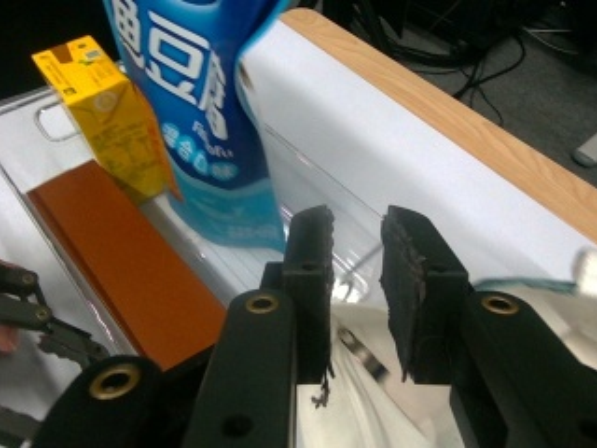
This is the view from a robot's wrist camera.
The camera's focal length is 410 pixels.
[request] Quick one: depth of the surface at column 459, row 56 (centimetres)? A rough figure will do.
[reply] 153 centimetres
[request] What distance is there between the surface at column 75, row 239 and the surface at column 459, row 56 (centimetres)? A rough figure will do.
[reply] 162 centimetres
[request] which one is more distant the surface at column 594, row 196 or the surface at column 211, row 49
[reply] the surface at column 594, row 196
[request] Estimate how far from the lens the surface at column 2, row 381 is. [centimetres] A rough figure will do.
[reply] 26 centimetres
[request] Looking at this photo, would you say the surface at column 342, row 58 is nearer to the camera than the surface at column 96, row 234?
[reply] no
